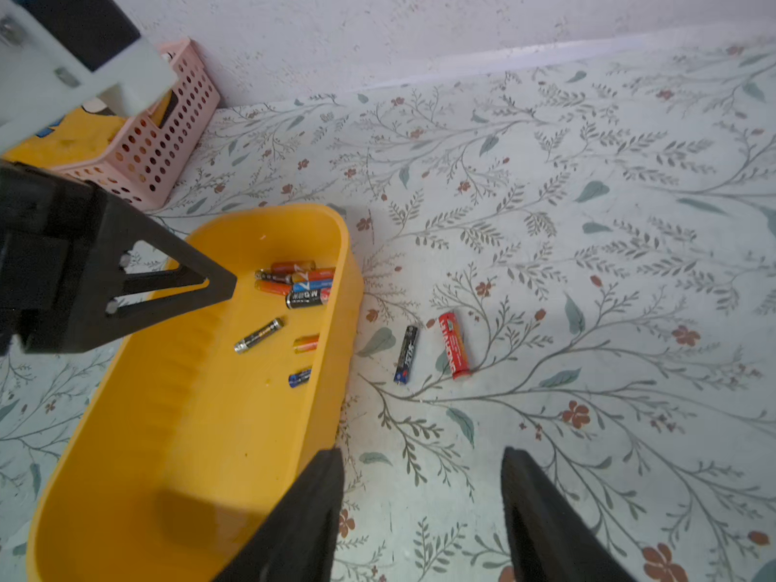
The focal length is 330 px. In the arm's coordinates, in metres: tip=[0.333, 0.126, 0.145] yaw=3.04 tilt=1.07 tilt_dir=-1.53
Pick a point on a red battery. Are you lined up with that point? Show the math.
Red battery: pixel (454, 344)
Going straight down, the gripper lands at: (473, 496)
Offset right in the picture: about -0.005 m
Offset up in the picture: about 0.089 m
Picture right, in the arm's axes = (cos(yaw), sin(yaw)) = (cos(3.04), sin(3.04)) = (-0.995, 0.101)
Picture up, in the arm's axes = (-sin(yaw), cos(yaw)) = (-0.101, -0.995)
Move = offset right * picture right + offset up * picture up = -0.005 * (-0.995, 0.101) + 0.089 * (-0.101, -0.995) = (-0.004, -0.089) m
New position = tip + move = (0.333, 0.126) + (-0.004, -0.089) = (0.329, 0.037) m
Distance to move = sqrt((-0.004)^2 + (-0.089)^2) = 0.089 m
Lined up (within 0.02 m)? 0.089 >= 0.02, so no
